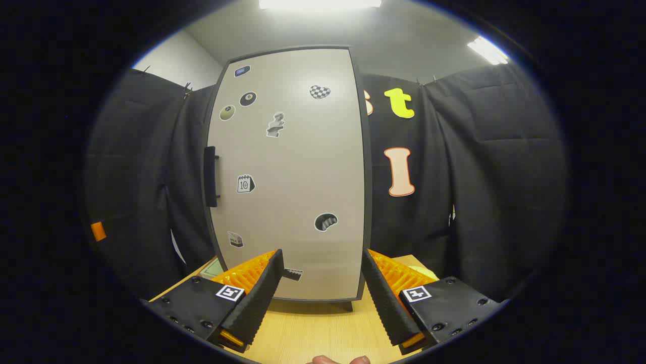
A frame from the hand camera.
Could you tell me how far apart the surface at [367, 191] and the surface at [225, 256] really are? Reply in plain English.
Around 39.6 cm, point to point.
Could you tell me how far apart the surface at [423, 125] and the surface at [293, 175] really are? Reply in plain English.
Around 93.3 cm, point to point.
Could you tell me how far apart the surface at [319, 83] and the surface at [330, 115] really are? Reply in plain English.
Around 10.2 cm, point to point.
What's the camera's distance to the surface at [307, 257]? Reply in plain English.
Somewhere near 33.4 cm.
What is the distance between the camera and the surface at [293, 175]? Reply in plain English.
Roughly 31.4 cm from the viewpoint.
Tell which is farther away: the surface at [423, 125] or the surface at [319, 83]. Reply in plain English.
The surface at [423, 125] is further away.
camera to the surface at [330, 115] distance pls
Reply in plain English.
30.3 cm or so.
